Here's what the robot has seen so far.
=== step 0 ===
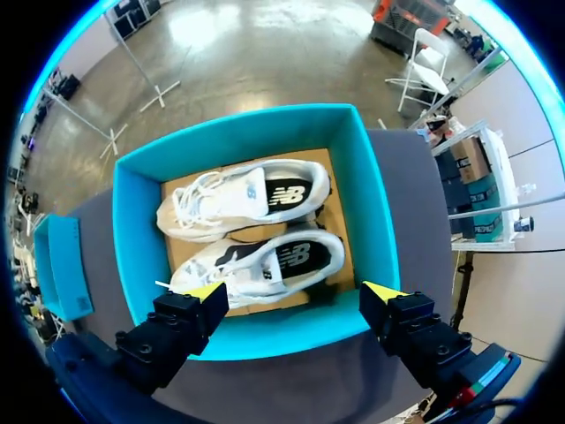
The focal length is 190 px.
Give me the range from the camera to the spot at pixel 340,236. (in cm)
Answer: 33.8 cm
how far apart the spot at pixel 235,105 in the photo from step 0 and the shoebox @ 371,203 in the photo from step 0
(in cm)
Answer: 134.7 cm
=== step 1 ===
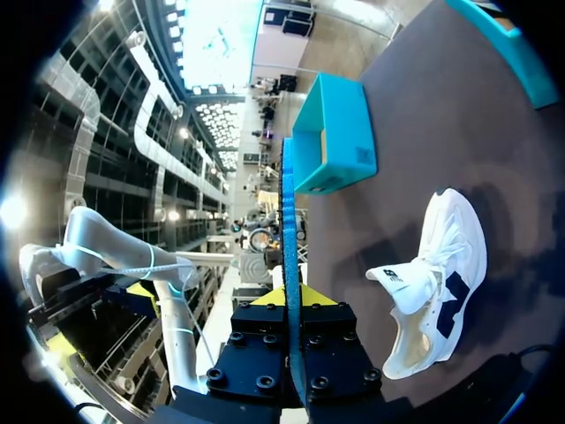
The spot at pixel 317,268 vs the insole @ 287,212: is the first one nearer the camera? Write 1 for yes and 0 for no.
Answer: 0
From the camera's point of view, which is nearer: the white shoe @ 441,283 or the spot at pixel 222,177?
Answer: the white shoe @ 441,283
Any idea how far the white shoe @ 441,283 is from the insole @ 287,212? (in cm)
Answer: 21.1 cm
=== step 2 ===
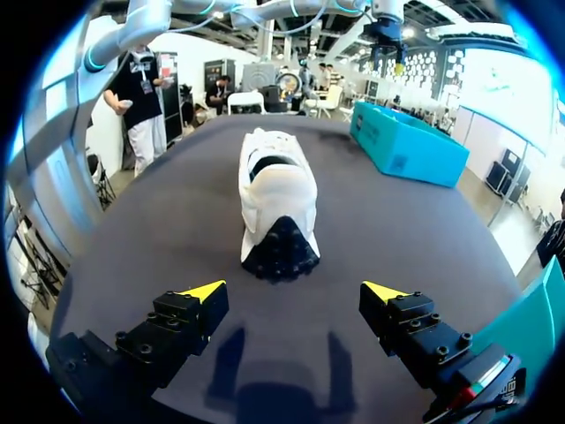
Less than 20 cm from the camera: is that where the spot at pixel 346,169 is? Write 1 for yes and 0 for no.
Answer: 0
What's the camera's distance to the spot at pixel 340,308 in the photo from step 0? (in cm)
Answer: 26.4 cm
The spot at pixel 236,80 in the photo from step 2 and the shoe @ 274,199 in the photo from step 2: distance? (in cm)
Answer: 479.6 cm
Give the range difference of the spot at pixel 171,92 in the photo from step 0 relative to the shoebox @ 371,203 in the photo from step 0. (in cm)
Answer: 88.0 cm
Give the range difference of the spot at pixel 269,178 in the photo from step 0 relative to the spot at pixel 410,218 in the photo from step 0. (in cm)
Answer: -7.5 cm
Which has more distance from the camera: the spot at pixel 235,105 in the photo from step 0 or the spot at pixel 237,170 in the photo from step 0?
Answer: the spot at pixel 235,105 in the photo from step 0
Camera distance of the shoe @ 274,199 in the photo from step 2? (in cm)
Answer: 15.0 cm
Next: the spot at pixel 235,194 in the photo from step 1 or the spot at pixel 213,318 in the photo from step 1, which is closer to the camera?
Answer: the spot at pixel 213,318 in the photo from step 1
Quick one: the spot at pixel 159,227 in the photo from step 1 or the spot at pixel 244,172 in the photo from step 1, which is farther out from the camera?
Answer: the spot at pixel 244,172 in the photo from step 1
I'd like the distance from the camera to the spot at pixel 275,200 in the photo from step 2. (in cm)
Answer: 15.0 cm
